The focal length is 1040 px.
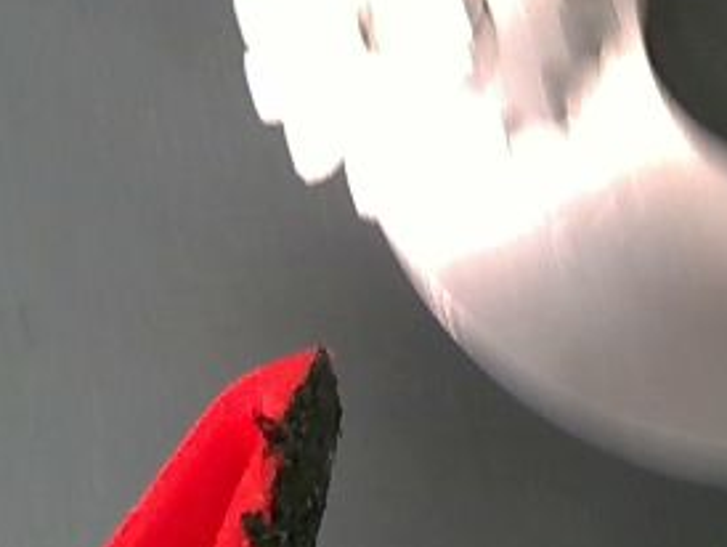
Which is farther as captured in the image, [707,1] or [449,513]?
[449,513]

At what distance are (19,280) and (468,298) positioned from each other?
0.066m

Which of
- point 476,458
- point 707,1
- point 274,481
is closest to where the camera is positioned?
point 274,481

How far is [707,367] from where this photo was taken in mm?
148

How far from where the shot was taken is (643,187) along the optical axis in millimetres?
141

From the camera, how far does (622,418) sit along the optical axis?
0.154m

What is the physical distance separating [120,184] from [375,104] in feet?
0.132

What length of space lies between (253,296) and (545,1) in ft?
0.201

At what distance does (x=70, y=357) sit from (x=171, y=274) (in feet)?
0.065

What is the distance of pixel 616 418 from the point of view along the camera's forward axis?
0.154 meters

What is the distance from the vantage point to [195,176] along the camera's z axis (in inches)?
6.14

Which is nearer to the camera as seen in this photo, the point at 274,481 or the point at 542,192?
the point at 274,481

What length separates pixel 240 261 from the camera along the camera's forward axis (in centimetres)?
15.8

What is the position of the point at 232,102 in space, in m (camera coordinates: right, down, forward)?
(-0.018, -0.025, 0.152)

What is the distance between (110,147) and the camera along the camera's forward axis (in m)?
0.157

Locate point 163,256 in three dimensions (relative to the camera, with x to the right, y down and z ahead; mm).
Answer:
(-29, -3, 160)

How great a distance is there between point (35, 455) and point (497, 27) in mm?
95

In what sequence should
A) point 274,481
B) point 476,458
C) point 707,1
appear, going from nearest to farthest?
point 274,481 < point 707,1 < point 476,458

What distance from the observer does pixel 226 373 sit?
0.163 metres

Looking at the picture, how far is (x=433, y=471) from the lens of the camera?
16.3cm

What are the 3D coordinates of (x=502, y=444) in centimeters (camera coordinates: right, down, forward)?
(2.1, 2.6, 15.9)

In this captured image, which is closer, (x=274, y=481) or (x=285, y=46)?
(x=274, y=481)
